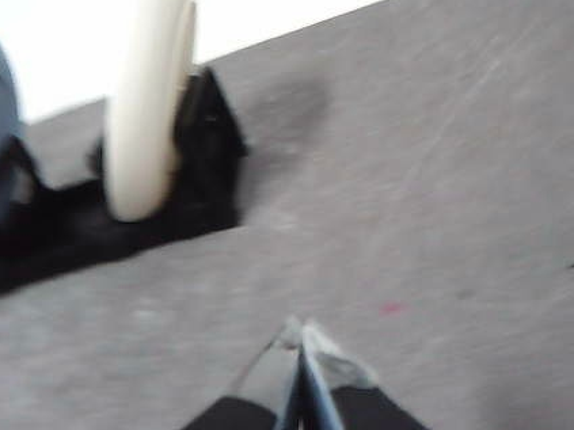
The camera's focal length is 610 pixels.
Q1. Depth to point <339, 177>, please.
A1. That's 42.7cm.

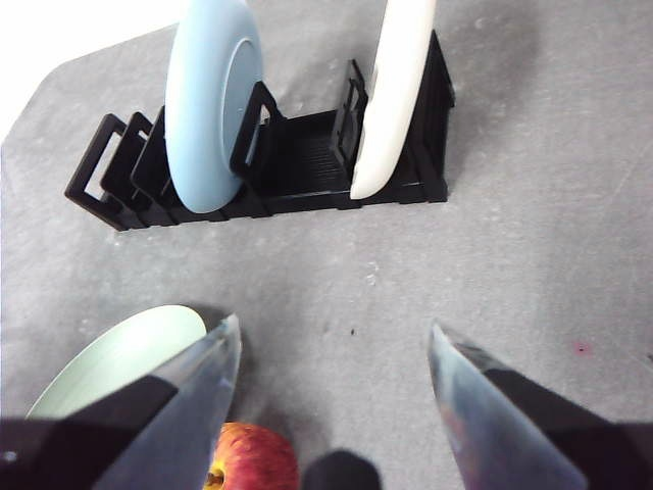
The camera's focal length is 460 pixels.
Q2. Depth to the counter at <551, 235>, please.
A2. That's 33.1cm.

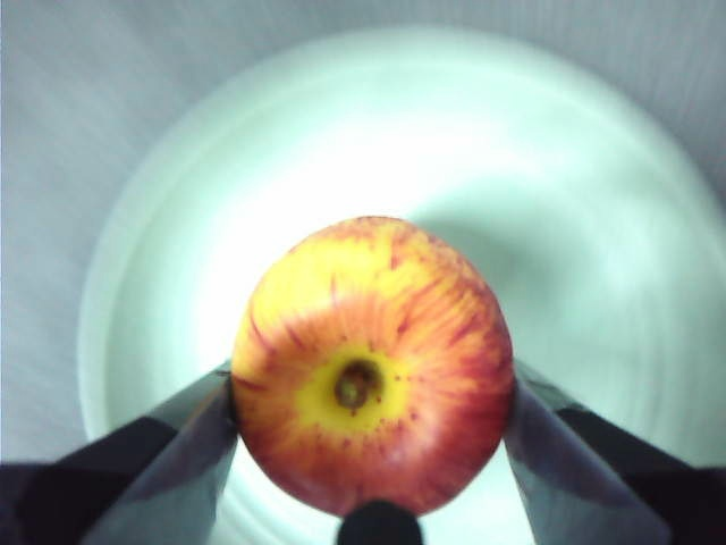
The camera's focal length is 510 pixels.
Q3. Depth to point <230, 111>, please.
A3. That's 18.1cm.

